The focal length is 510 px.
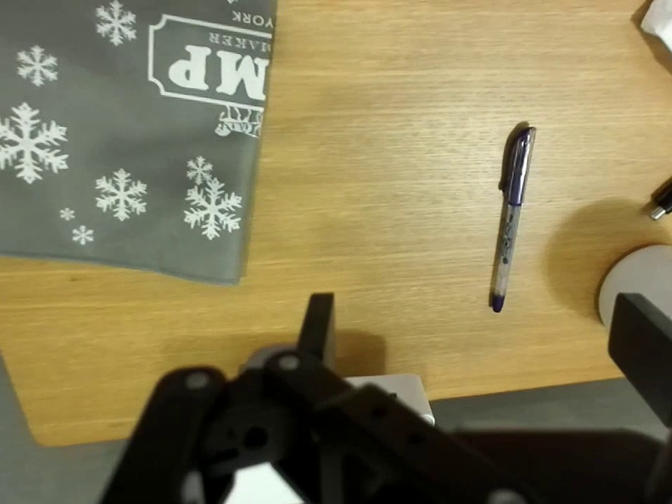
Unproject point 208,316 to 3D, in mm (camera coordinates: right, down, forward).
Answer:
(-91, 47, 380)

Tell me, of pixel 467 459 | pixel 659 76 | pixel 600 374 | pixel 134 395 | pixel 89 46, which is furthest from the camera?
pixel 600 374

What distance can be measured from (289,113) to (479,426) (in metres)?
0.329

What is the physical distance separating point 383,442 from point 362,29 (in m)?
0.277

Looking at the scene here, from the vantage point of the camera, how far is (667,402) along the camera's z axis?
0.124m

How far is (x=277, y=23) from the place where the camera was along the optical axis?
0.301m

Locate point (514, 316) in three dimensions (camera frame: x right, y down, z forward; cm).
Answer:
(14.5, 5.2, 40.6)

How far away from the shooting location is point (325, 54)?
0.311 metres

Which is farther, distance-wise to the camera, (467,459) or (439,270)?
(439,270)

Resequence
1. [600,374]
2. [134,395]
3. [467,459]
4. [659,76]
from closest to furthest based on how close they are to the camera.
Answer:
[467,459] < [659,76] < [134,395] < [600,374]

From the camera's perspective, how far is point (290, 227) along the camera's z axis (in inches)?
14.03

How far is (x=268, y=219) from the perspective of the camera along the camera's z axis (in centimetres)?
35.3

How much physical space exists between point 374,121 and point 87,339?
25.3 cm

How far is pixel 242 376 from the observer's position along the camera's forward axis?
0.120 m

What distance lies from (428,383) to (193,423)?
0.358 meters

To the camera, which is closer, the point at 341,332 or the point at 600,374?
the point at 341,332

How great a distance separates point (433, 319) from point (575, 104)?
0.609ft

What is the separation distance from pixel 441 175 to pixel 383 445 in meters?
0.287

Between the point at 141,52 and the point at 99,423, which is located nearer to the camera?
the point at 141,52

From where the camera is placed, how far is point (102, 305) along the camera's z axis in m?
0.368

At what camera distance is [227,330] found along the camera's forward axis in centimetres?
38.7

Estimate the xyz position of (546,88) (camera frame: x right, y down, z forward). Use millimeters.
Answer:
(138, -108, 329)

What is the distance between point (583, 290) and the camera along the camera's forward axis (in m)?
0.400
